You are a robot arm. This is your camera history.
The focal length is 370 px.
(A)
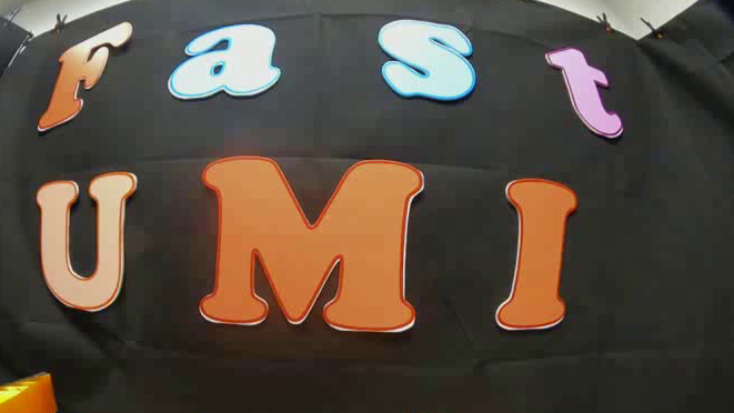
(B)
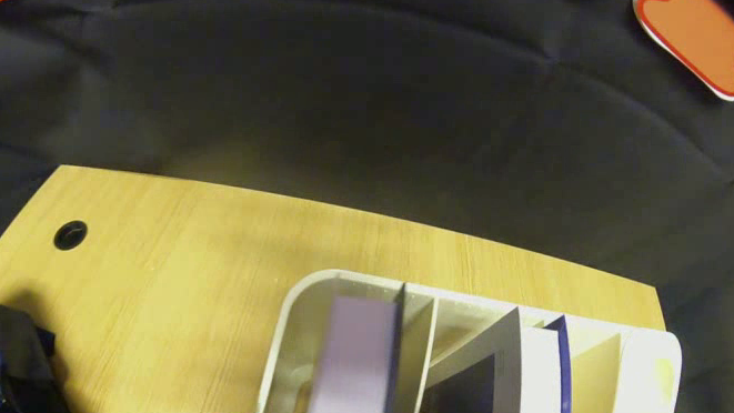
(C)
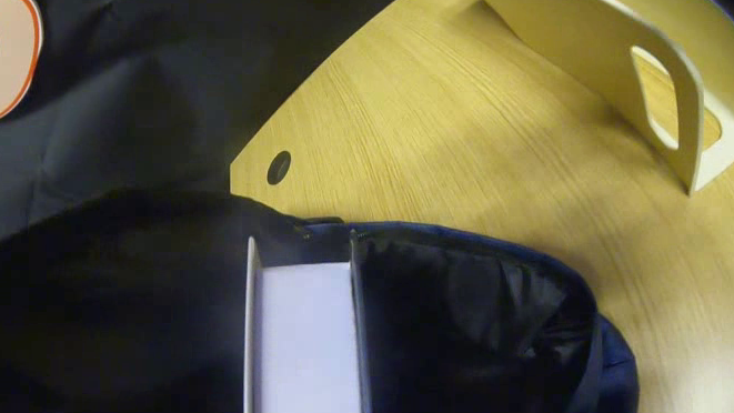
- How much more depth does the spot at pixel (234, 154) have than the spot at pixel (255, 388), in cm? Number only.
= 50.2
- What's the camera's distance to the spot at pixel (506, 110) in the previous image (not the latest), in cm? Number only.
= 27.9
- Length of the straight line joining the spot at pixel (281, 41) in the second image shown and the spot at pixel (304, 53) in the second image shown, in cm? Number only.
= 2.2
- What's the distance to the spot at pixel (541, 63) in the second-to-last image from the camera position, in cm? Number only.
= 22.9
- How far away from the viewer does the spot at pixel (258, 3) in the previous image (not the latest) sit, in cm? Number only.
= 21.7
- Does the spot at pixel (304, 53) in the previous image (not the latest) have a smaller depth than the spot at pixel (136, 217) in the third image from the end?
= Yes
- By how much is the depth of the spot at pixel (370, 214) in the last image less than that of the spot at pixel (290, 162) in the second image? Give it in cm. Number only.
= 6.2
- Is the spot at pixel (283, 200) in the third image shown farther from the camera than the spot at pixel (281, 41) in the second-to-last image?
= Yes
